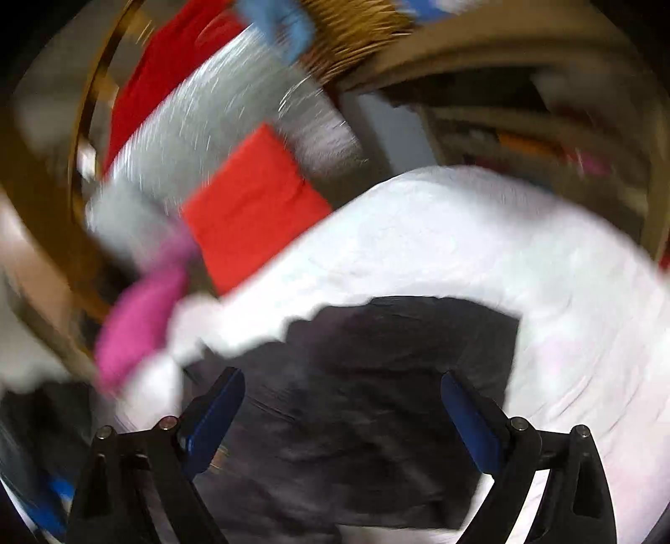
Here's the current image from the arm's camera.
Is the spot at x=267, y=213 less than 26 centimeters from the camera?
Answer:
nope
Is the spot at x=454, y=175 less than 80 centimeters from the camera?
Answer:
yep
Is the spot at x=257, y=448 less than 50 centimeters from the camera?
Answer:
yep
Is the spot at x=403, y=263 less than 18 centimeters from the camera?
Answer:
nope
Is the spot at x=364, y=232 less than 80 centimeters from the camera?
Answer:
yep
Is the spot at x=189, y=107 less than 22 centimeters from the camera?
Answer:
nope
